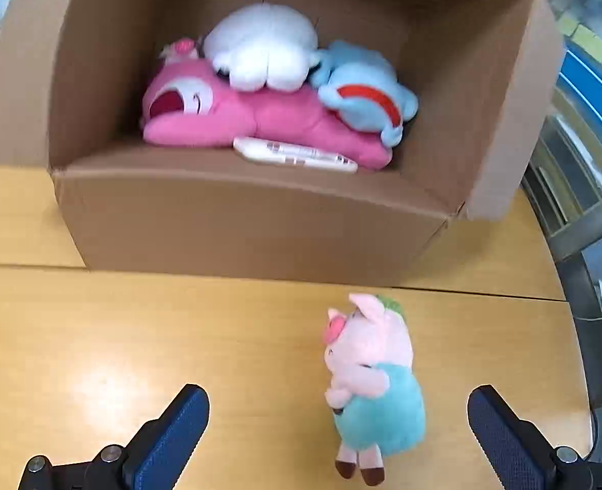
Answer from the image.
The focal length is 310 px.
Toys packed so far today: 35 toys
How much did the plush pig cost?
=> I can't tell from the photo what the plush pig cost.
Between the cardboard box at (252,219) and the blue plush at (366,89), how far is it? I need it in cm. Round it.
=> Around 22 centimetres.
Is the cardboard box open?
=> Yes, the box is open.
How much extra distance from the camera does the blue plush at (366,89) have compared with the pink plush pig at (371,381)? I need it in cm. Round it.
=> Around 8 centimetres.
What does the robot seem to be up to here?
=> It seems to be gathering soft toys into a cardboard box.
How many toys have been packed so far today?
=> So far today, 35 toys have been packed.
Let me know whether the spot at (139,351) is farther from the camera than 18 centimetres.
=> Yes.
quick check: the cardboard box at (252,219) or the point at (533,353) closer to cam?
=> The cardboard box at (252,219).
